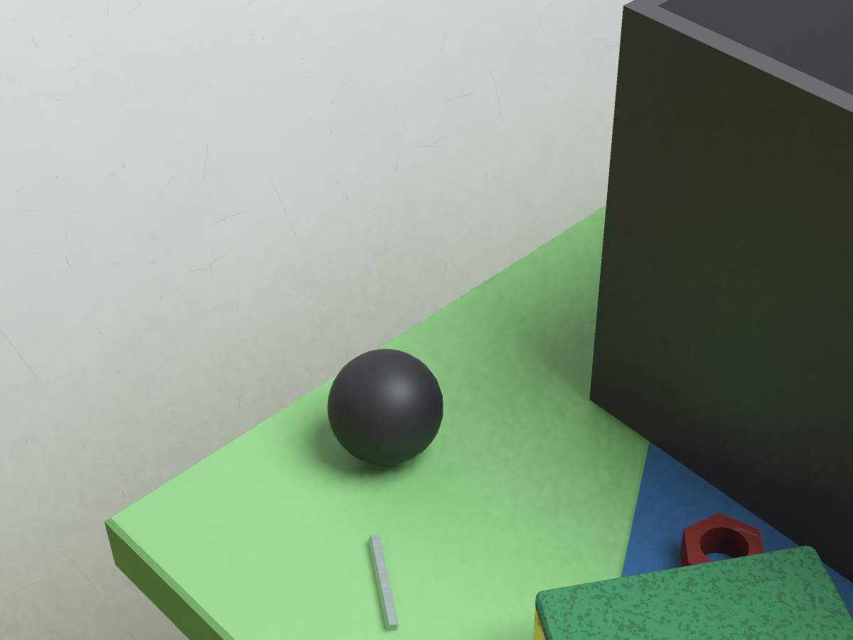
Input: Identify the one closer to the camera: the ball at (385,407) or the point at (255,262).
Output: The ball at (385,407).
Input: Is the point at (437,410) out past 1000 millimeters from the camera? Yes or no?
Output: No.
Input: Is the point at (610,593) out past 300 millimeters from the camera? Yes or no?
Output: Yes.
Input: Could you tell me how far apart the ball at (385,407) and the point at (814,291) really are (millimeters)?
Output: About 154 millimeters.
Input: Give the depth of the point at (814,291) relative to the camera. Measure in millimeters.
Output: About 419 millimeters.
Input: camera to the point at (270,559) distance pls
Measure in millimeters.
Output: About 481 millimeters.
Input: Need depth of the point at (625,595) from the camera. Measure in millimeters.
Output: About 422 millimeters.
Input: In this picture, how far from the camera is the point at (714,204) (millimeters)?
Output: About 435 millimeters.
